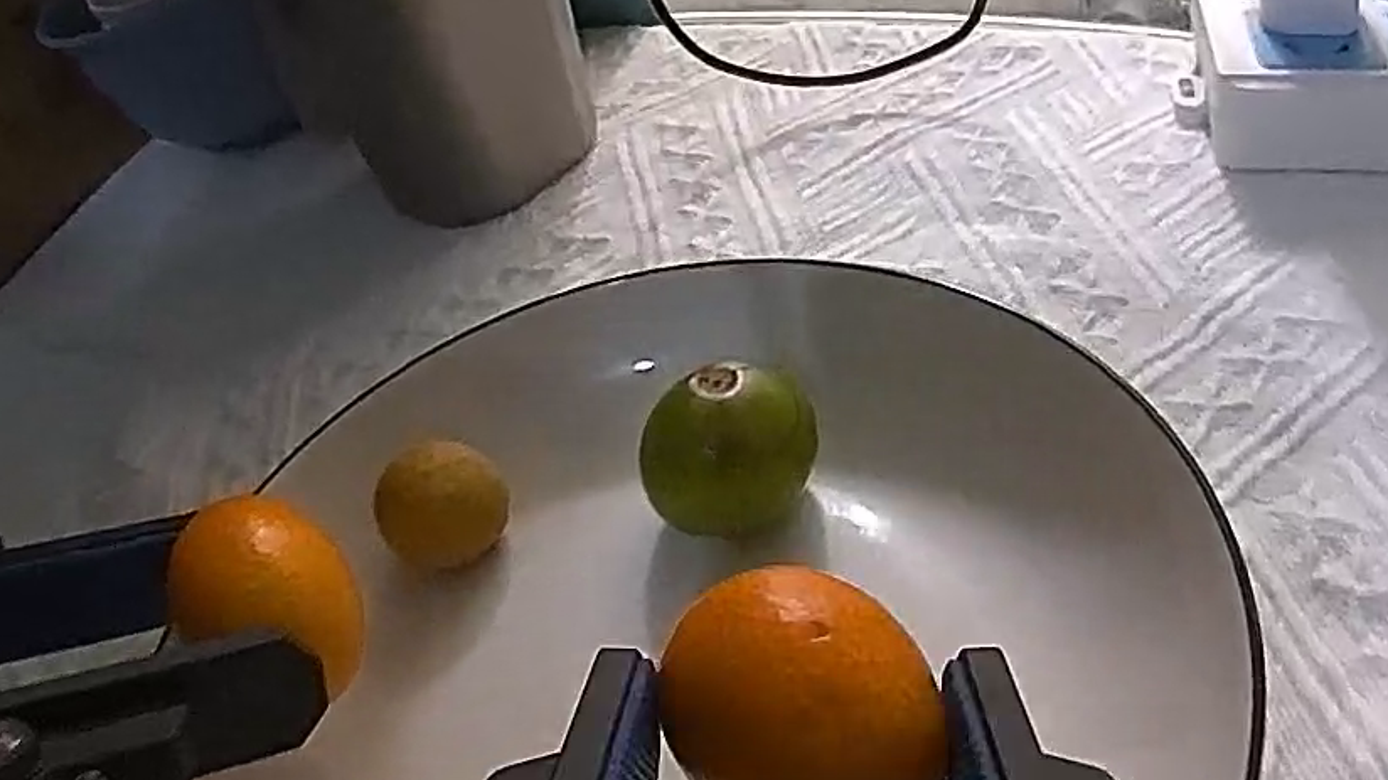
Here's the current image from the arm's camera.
Q1. How far is the white plate at (1166, 516) from me, looking through this camera?
[A] 7.3 cm [B] 14.6 cm [C] 3.6 cm
A1. [B]

Q2. Compared to 2 cm, is the green fruit at (728, 448) wider?
[A] No [B] Yes
A2. [B]

Q3. What's the camera's distance to the green fruit at (728, 448)?
[A] 27.4 cm [B] 17.0 cm
A3. [B]

Q4. depth from camera for the small yellow fruit at (442, 504)
[A] 8.9 cm [B] 18.2 cm
A4. [B]

